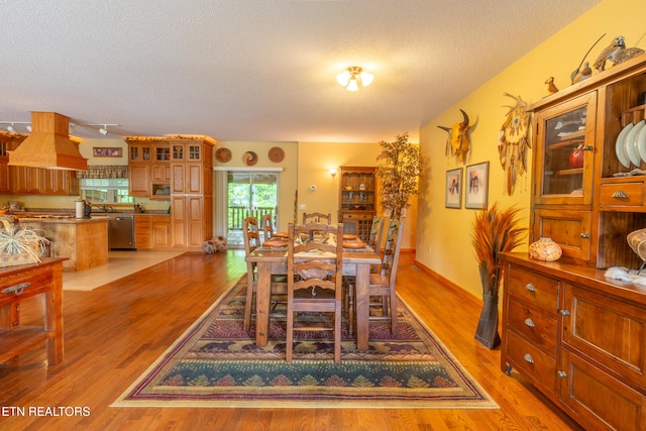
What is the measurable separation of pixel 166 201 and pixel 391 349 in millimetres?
6795

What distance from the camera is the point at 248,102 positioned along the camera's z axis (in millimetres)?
4328

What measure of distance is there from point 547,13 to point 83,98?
5422mm

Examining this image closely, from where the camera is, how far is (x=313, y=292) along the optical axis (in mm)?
2404

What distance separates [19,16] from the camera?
2.31m

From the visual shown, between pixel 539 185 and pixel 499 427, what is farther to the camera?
pixel 539 185

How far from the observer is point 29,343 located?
1903 mm

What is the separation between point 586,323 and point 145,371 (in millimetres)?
2709

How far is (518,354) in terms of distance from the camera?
6.52 feet

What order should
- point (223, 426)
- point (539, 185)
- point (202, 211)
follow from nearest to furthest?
point (223, 426) → point (539, 185) → point (202, 211)

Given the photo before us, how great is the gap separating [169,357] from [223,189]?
5.59 metres

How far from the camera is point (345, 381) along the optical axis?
202 cm

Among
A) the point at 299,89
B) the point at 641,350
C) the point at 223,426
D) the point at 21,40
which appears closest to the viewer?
the point at 641,350

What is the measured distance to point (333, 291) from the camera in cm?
261

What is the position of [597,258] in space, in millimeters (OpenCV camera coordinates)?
(1496, 237, 1627)

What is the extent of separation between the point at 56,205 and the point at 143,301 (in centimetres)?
612

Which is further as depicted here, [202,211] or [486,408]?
[202,211]

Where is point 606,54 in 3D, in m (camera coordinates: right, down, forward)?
(1.61, -0.92, 1.70)

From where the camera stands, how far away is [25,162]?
4664 mm

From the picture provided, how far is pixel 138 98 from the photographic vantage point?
4191 millimetres

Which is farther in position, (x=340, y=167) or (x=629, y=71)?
(x=340, y=167)

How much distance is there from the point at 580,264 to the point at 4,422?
3324 mm

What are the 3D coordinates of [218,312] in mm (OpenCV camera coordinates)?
(-1141, 1058, 3254)
